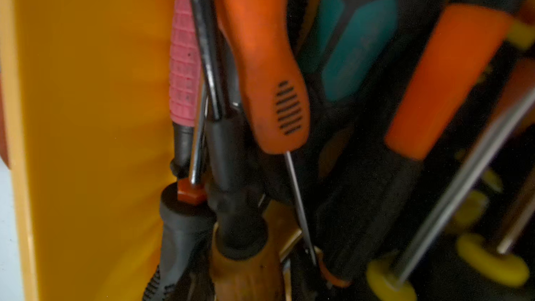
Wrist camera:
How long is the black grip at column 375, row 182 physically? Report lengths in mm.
approximately 40 mm

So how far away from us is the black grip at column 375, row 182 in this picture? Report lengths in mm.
approximately 67 mm

